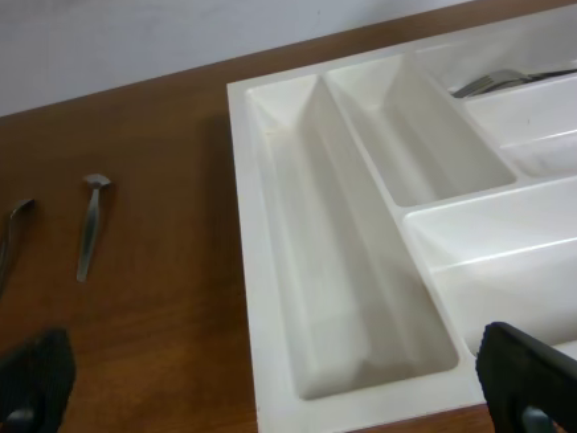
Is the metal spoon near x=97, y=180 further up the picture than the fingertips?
Yes.
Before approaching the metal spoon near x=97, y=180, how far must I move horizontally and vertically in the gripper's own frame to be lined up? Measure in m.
To line the gripper up with the metal spoon near x=97, y=180 in its own frame, it should move 0.175 meters left and 0.095 meters down.
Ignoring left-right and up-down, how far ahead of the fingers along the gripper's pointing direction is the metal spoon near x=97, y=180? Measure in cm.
Roughly 30.3 centimeters.
